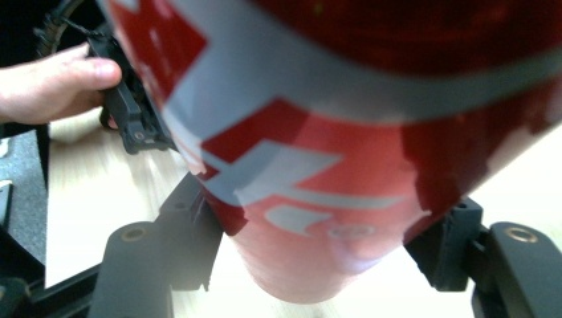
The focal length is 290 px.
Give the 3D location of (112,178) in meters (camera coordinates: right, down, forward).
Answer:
(-0.150, 0.017, 0.255)

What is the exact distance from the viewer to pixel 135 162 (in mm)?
264

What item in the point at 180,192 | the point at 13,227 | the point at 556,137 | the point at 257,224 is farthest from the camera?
the point at 13,227

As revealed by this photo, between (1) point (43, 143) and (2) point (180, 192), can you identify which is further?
(1) point (43, 143)

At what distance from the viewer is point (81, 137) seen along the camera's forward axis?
299 mm

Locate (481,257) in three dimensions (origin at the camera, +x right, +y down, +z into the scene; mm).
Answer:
(47, 23, 67)

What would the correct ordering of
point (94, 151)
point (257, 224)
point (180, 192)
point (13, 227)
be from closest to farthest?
point (257, 224), point (180, 192), point (94, 151), point (13, 227)

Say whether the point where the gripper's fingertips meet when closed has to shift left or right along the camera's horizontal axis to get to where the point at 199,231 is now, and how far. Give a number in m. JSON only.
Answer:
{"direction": "left", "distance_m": 0.030}

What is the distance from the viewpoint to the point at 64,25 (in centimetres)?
23.1

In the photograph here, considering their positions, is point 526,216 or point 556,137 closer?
point 526,216

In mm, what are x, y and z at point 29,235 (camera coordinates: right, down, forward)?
(-889, 272, 1014)

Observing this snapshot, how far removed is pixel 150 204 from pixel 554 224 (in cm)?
28.2

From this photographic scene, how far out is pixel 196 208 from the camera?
0.077 meters

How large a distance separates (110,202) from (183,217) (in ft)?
0.671

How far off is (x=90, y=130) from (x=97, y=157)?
4.8cm

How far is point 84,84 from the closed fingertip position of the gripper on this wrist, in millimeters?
177

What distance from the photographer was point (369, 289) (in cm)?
17.1

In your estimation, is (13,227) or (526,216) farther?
(13,227)

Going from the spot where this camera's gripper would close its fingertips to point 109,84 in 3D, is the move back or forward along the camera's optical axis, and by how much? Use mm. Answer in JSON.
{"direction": "forward", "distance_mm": 84}

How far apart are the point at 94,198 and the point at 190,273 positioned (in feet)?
0.710

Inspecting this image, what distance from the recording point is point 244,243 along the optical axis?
2.94 inches

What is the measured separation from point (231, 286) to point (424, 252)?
0.449 ft

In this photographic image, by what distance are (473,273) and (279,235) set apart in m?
0.050

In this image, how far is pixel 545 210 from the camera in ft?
0.613

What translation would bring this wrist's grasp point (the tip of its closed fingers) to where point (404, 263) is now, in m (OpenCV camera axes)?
(0.068, 0.058, 0.065)

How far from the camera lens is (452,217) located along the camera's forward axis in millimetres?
70

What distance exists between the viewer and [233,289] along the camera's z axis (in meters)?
0.181
